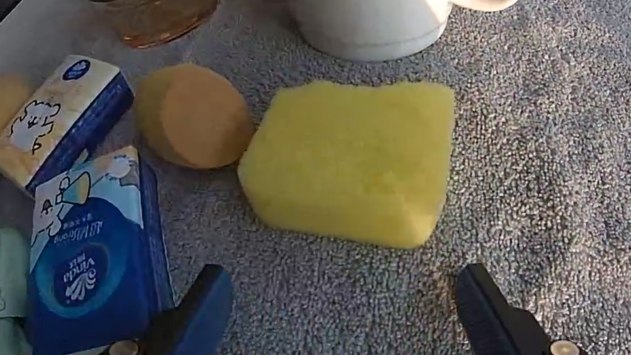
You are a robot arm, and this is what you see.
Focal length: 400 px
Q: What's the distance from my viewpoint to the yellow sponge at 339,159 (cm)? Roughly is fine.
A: 12
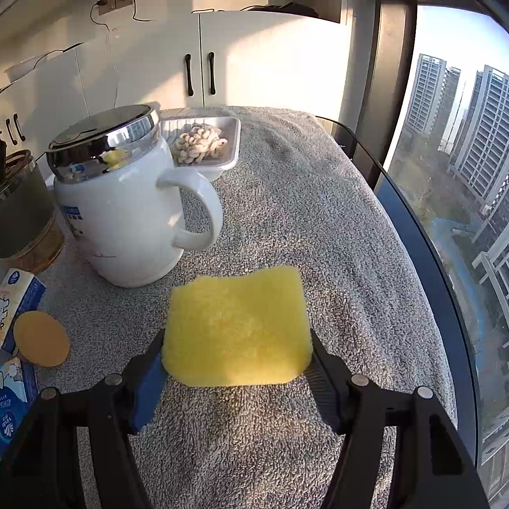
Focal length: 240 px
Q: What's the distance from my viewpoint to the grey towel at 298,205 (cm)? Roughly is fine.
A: 24
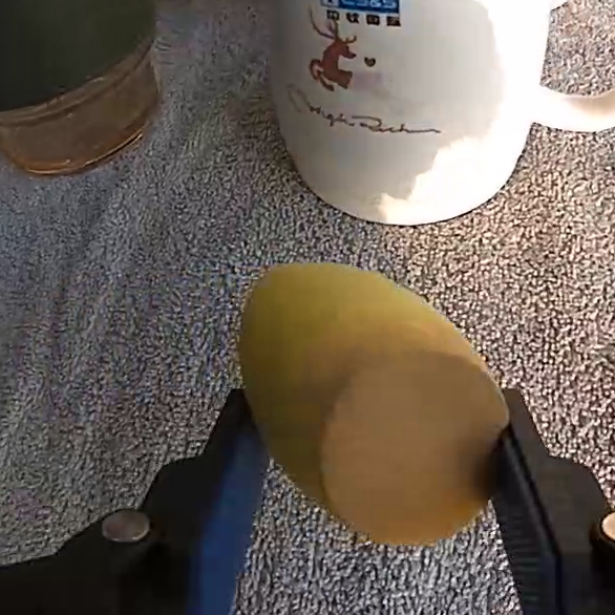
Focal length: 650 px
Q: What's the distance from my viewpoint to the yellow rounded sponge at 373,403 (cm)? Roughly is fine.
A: 9
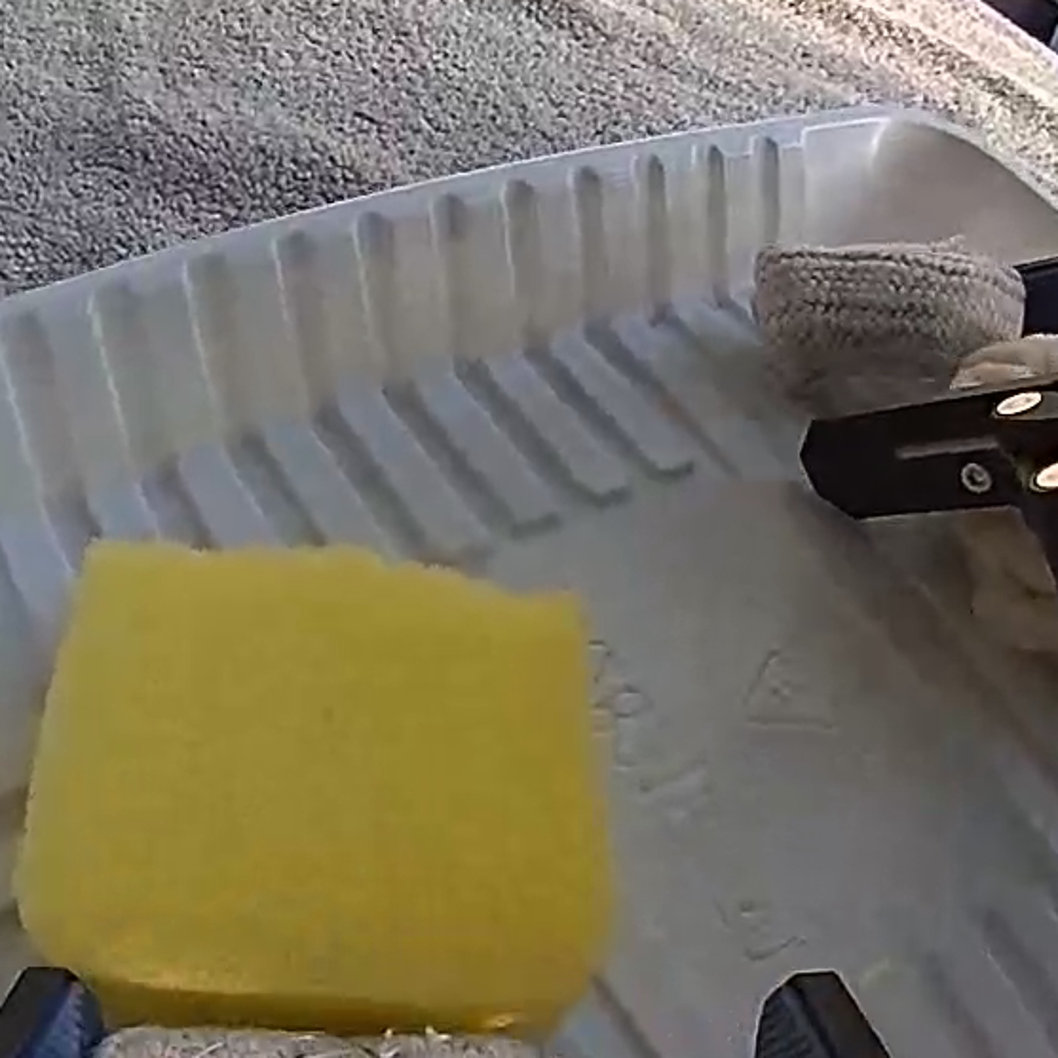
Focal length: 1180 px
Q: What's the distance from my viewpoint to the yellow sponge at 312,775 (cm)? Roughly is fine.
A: 13
